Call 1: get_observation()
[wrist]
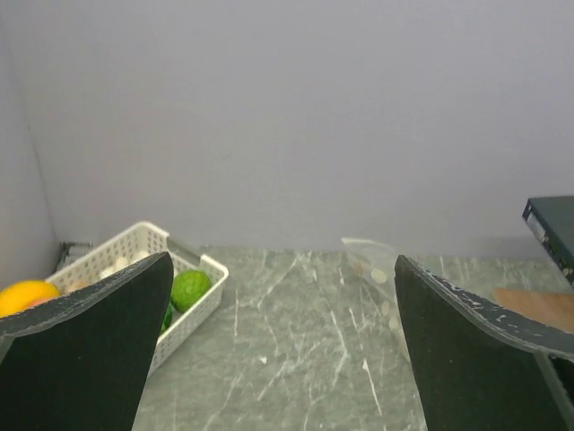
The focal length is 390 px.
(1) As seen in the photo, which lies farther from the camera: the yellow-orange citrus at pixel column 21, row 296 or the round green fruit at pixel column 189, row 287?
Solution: The round green fruit
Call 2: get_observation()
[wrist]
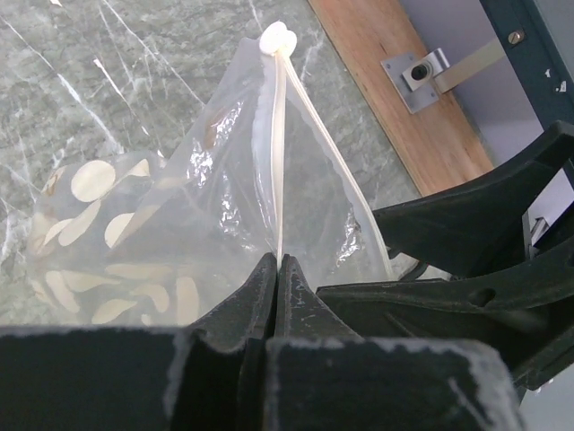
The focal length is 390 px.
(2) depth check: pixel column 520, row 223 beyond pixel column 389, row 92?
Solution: No
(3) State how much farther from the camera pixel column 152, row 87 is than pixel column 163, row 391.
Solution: ~15.2 in
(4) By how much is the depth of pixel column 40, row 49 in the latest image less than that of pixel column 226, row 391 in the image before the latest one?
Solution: 8.8 in
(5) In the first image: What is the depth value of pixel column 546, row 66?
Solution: ~25.8 in
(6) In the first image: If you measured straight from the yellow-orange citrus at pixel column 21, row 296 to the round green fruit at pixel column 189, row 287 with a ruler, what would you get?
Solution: ~9.1 in
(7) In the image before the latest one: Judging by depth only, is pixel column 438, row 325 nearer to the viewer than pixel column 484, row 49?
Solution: Yes
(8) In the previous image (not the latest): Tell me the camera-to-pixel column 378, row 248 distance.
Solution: ~28.0 in
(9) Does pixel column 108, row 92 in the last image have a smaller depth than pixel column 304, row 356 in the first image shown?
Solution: Yes
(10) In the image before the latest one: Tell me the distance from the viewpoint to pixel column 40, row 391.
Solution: ~3.0 in
